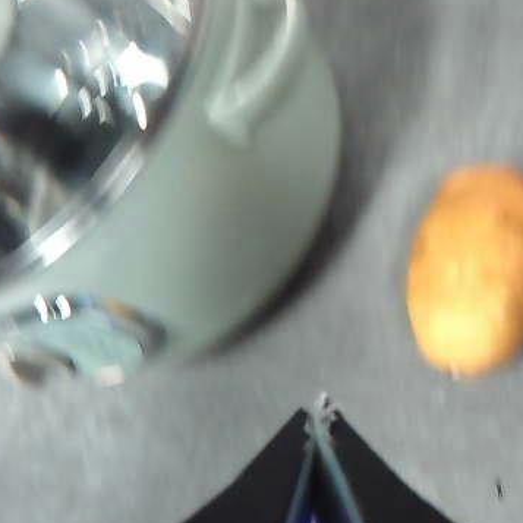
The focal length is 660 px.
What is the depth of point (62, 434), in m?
0.425
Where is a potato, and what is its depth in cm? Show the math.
Location: (479, 268)
Endpoints: (459, 377), (501, 163)
Span in pixels = sqrt((501 - 459)^2 + (377 - 163)^2) = 218 px
Real span ≈ 9.4 cm
Distance from the camera = focal length * real span / span in pixels = 660 * 9.4 / 218 = 28.5 cm
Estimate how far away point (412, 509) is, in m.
0.091
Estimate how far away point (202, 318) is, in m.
0.328
